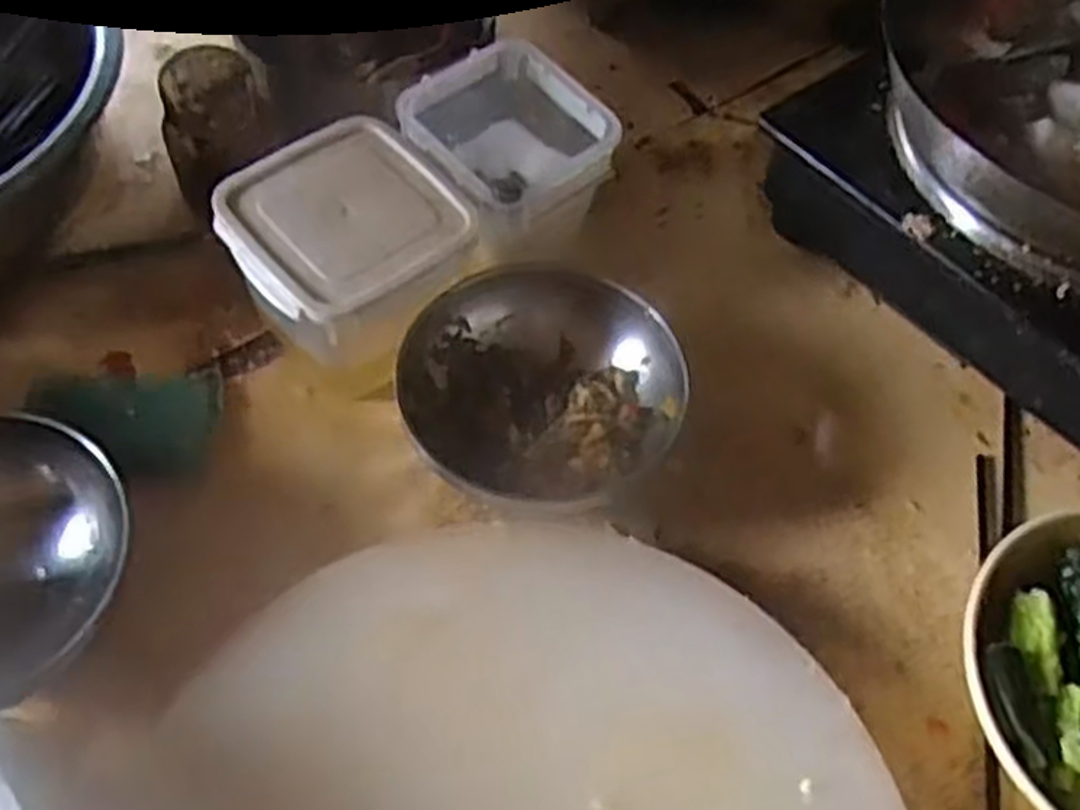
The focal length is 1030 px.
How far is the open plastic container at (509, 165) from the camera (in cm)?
71.8
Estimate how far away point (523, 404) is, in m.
0.60
